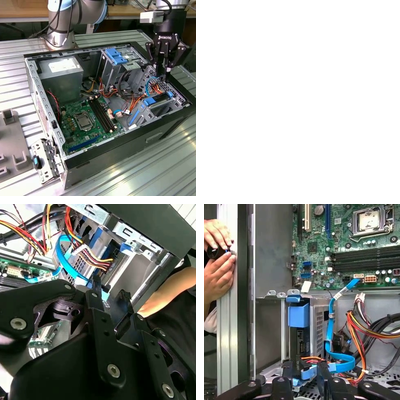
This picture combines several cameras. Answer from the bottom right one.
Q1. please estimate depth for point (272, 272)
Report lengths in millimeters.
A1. 323 millimeters

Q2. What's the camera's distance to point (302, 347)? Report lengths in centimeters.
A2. 22.3 centimeters

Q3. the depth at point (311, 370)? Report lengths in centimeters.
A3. 16.0 centimeters

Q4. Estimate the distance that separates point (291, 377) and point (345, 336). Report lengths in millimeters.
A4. 241 millimeters

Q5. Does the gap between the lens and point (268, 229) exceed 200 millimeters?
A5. Yes

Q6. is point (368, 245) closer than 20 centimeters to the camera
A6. No

